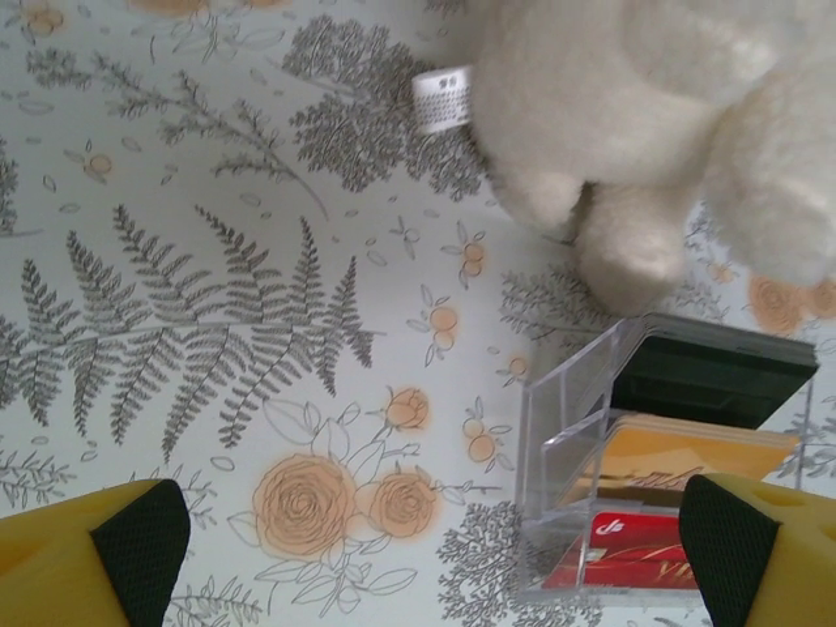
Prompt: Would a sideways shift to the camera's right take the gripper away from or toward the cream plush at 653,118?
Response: toward

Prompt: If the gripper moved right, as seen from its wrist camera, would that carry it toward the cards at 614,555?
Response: yes

